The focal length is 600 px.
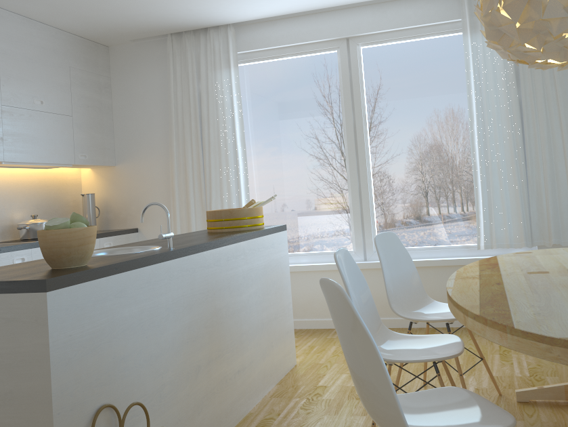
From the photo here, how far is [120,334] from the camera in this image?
88.4 inches

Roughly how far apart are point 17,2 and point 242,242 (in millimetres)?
2588

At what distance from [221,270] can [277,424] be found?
83 cm

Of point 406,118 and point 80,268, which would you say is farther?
point 406,118

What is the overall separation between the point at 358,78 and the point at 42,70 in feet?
8.52

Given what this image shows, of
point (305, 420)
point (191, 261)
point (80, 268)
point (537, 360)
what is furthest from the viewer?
point (537, 360)

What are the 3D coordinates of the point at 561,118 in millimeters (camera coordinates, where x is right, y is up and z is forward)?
(2104, 718, 4435)

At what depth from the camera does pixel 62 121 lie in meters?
5.04

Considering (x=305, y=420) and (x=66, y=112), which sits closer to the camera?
(x=305, y=420)

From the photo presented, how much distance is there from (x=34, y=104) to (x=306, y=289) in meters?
2.68

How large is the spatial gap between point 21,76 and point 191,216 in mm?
1798

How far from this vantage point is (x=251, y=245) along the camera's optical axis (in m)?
3.52

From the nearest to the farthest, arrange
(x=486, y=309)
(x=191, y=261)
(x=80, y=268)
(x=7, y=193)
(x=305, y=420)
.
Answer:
(x=486, y=309) < (x=80, y=268) < (x=191, y=261) < (x=305, y=420) < (x=7, y=193)

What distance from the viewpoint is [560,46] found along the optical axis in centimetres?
227

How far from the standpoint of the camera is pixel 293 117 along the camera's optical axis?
17.3 feet

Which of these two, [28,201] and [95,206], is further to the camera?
[95,206]

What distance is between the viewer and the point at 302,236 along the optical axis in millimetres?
5303

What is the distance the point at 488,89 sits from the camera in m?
4.58

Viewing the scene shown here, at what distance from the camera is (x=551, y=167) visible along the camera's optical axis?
4.47 meters

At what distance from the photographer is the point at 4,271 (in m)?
2.27

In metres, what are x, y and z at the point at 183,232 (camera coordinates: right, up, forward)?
(-0.91, -0.16, 5.47)

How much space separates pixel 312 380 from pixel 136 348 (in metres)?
1.72

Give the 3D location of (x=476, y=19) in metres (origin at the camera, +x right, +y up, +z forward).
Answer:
(1.54, 1.54, 4.62)
